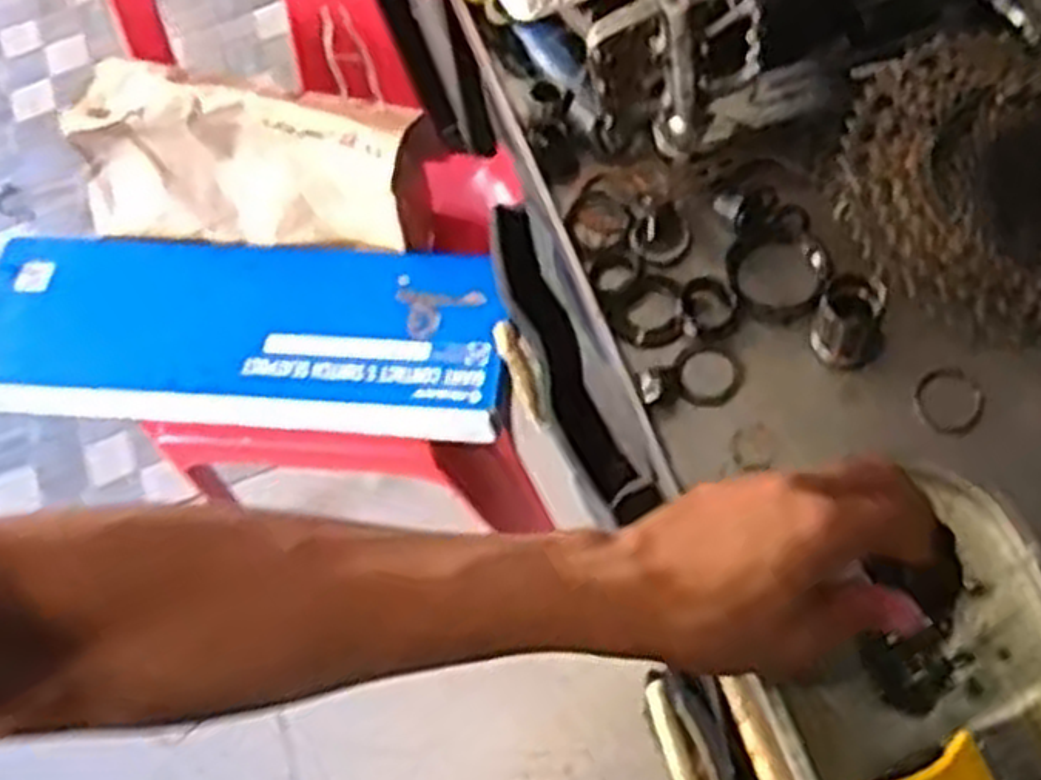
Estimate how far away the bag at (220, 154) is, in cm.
109.1
